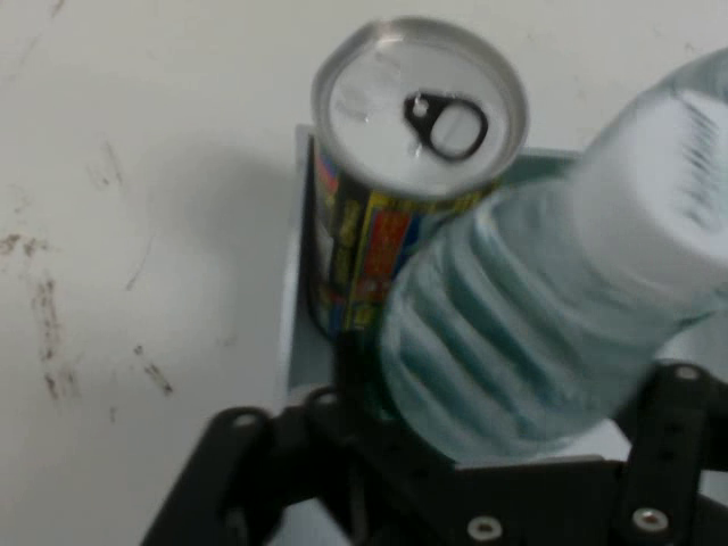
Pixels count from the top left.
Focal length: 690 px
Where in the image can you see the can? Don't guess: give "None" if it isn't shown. column 398, row 216
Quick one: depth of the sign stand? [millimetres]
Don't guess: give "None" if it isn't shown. None
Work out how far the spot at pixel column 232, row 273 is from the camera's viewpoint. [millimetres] 295
